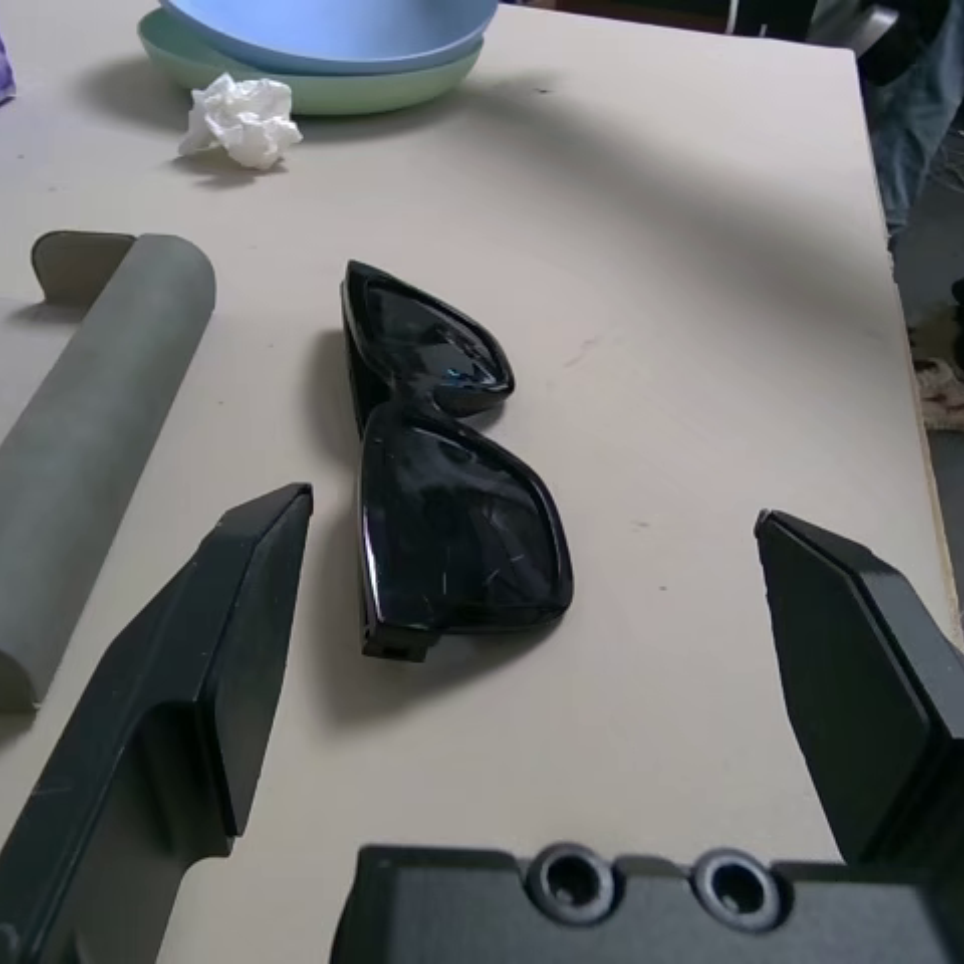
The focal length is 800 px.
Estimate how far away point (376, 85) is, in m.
0.392
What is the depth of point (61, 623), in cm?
16.4
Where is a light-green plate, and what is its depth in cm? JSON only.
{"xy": [173, 49], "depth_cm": 40.9}
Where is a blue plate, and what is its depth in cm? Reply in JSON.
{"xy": [338, 35], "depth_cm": 49.2}
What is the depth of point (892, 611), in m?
0.093
